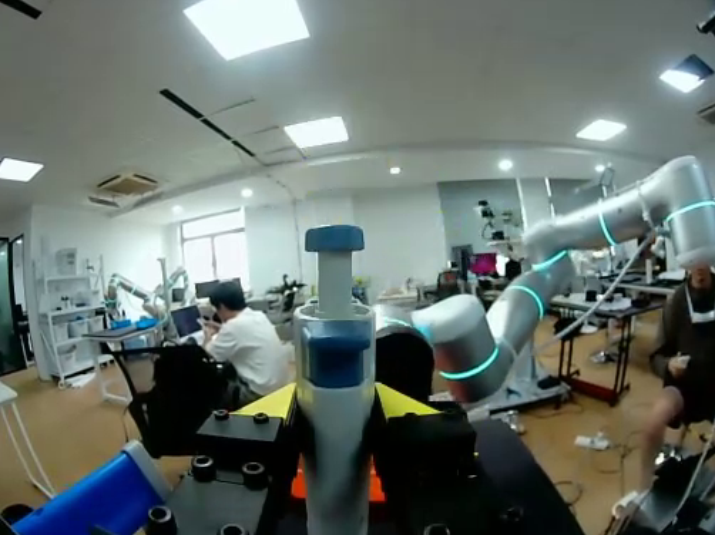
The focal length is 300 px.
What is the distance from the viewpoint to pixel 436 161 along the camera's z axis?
4168 millimetres

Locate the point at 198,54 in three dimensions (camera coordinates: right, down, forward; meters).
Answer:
(-0.995, -1.407, 1.403)

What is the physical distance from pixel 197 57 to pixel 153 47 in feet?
1.086

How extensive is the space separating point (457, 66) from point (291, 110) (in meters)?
1.527

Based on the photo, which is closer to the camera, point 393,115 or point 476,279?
point 393,115

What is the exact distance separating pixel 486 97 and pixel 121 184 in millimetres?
4416

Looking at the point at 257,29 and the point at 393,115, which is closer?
the point at 257,29

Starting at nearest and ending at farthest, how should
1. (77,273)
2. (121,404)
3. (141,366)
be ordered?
(141,366)
(121,404)
(77,273)

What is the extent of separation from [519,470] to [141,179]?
14.355 ft

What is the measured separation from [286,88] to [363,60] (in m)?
0.674

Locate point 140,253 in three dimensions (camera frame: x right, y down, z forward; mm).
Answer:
(-4131, -283, 4705)

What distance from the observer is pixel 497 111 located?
8.878ft

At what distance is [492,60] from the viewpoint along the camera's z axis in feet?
5.907

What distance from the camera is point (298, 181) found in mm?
4487

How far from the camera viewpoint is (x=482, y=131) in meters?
3.245

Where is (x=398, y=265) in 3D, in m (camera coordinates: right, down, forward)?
(0.719, -0.037, 5.324)

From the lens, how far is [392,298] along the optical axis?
3625 millimetres

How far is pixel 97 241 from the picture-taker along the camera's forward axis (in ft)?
11.833

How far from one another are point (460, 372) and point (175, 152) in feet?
11.438

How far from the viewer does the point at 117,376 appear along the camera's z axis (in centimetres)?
292.2

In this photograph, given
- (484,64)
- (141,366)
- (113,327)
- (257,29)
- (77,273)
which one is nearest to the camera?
(141,366)

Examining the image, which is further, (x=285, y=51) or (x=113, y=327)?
(x=113, y=327)

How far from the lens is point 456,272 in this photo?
4857 mm
